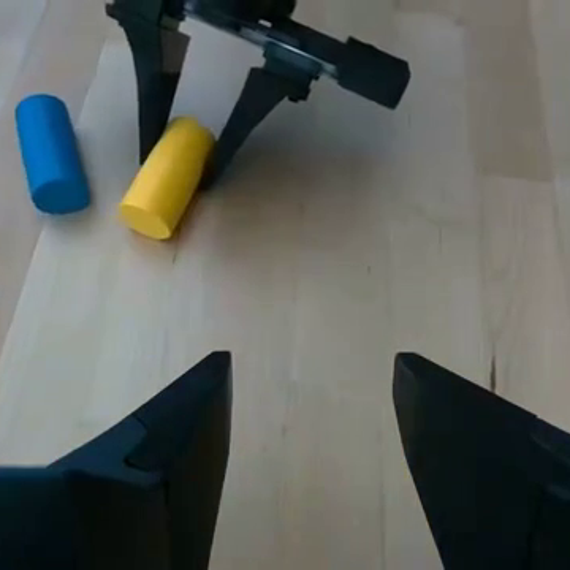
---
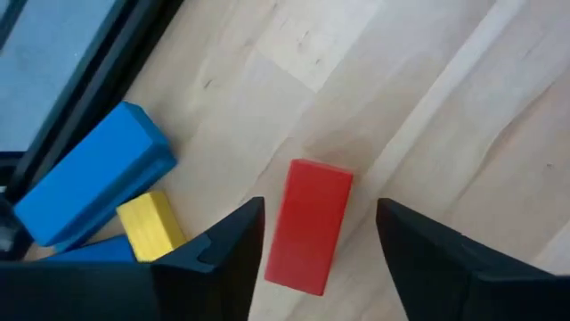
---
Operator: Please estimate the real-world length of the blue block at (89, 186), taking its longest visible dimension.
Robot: 9.3 cm
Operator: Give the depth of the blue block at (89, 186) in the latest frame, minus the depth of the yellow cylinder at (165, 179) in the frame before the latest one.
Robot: -10.8 cm
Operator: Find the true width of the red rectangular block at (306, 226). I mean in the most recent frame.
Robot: 2.9 cm
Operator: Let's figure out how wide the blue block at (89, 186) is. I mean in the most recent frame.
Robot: 3.8 cm
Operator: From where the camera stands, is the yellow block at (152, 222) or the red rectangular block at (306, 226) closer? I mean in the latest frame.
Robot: The red rectangular block
